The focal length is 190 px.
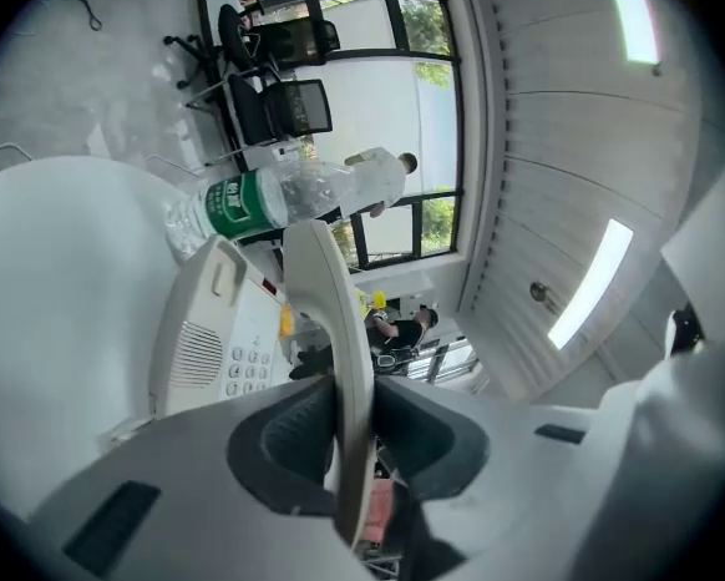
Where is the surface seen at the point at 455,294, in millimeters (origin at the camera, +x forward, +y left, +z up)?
(3214, -1674, -86)

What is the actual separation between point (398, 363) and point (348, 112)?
8.630 ft

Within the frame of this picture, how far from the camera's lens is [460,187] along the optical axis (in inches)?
89.99

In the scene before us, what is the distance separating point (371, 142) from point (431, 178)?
3.080 feet

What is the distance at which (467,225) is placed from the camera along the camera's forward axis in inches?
96.56

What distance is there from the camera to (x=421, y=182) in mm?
2235

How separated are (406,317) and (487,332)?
5.485ft

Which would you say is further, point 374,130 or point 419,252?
point 419,252

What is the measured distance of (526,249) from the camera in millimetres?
1860

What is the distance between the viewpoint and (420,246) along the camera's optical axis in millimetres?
2783

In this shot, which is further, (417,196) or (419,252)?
(419,252)

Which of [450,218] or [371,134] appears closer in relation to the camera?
[371,134]

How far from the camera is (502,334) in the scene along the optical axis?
2583 mm

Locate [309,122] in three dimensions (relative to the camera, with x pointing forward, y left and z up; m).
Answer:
(1.195, 0.426, 1.397)

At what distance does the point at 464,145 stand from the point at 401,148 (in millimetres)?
870

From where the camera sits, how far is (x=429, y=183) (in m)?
2.26

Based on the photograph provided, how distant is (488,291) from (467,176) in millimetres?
1790

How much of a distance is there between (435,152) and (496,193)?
956 mm

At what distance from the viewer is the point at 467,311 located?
135.10 inches

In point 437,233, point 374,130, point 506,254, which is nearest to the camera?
point 374,130

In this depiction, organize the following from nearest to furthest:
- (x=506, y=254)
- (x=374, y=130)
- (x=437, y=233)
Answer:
(x=374, y=130) < (x=506, y=254) < (x=437, y=233)

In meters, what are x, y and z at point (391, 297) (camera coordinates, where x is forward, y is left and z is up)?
(2.336, -0.367, -0.087)

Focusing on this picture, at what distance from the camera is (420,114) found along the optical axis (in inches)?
65.67
